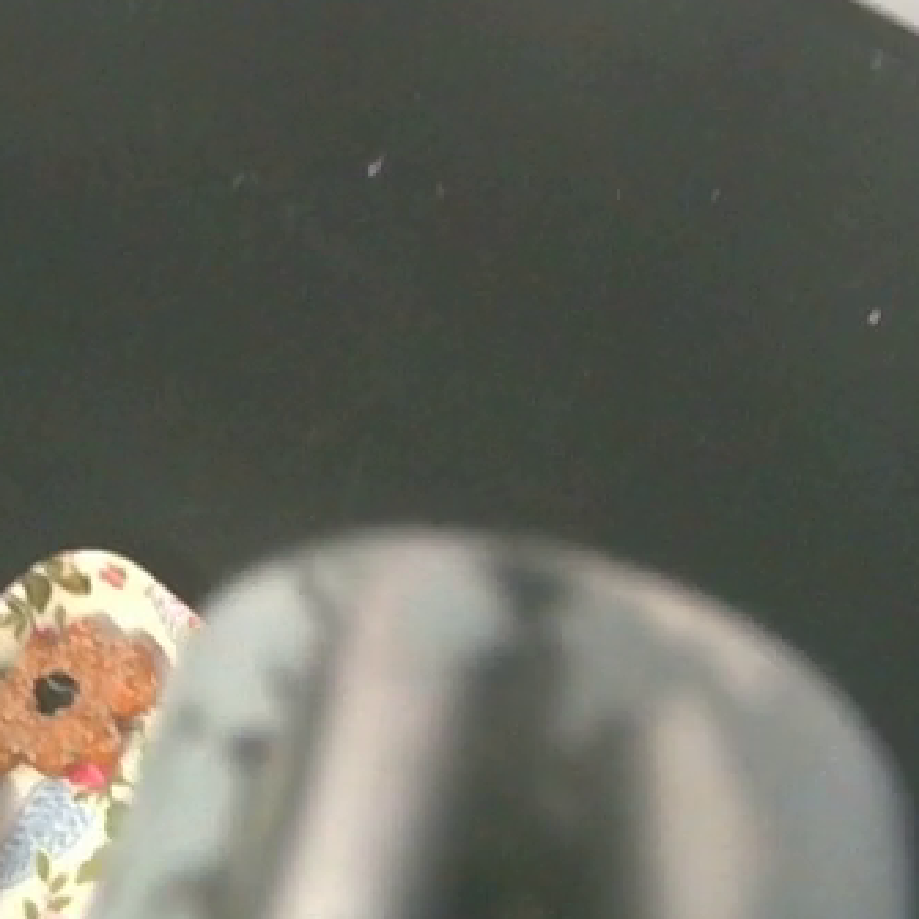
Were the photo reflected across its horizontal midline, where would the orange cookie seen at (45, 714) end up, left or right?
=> Left
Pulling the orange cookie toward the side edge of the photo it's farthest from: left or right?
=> Right
